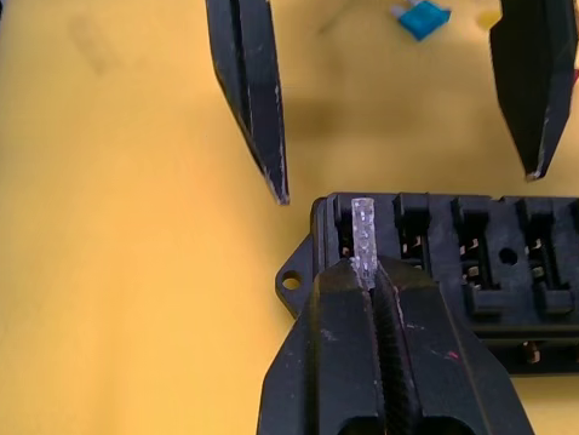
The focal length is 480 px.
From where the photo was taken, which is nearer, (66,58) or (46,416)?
(46,416)

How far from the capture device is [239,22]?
0.122 m

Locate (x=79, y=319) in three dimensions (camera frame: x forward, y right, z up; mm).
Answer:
(135, -58, -29)

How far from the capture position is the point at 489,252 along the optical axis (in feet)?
0.385

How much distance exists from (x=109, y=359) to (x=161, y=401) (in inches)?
0.74

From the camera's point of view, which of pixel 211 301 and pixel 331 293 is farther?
pixel 211 301

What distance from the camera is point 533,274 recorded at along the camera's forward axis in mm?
118

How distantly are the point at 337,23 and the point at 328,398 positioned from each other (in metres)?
0.160

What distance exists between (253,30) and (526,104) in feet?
0.264

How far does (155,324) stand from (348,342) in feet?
0.271

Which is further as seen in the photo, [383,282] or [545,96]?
[545,96]

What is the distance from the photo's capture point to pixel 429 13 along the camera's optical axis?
190 millimetres

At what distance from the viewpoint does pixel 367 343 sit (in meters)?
0.065

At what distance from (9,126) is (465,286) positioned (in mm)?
152

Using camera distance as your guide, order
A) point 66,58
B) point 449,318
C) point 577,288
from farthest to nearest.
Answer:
point 66,58, point 577,288, point 449,318

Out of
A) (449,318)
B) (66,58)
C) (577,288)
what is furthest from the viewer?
(66,58)

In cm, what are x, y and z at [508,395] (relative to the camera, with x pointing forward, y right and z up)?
(6.0, 2.9, -2.4)

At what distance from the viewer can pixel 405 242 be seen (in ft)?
0.400

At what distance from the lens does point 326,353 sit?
0.064 m

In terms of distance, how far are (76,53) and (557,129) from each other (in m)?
0.163

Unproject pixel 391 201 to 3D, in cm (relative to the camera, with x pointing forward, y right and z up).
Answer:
(12.3, 2.7, 0.4)

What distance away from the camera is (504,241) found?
0.119 metres

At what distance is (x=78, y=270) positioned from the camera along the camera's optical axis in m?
0.142
